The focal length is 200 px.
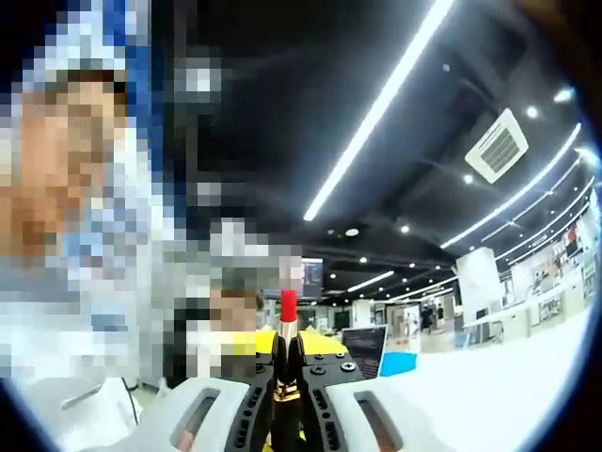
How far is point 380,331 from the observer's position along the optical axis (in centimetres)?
70.5

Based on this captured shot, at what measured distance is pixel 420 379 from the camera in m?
0.52
